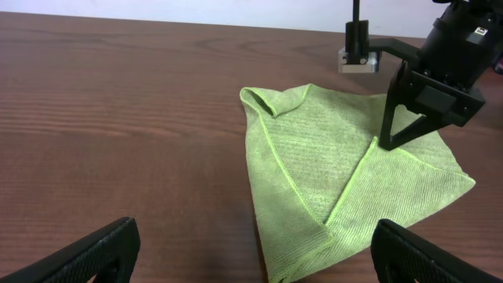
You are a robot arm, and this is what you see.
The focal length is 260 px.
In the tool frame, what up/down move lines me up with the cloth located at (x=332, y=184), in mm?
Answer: The gripper's vertical error to the cloth located at (x=332, y=184), expressed in its own frame, is 95 mm down.
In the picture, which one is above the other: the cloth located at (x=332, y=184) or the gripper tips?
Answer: The cloth located at (x=332, y=184) appears above the gripper tips in the picture.
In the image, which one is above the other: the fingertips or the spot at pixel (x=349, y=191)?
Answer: The spot at pixel (x=349, y=191) appears above the fingertips in the image.
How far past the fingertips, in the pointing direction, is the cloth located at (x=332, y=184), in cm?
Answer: Along the tool axis, the cloth located at (x=332, y=184) sits beyond the tool tip by 16.4 cm.
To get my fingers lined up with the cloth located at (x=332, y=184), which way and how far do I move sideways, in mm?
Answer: The side-to-side move that centers the gripper on the cloth located at (x=332, y=184) is 89 mm to the right.
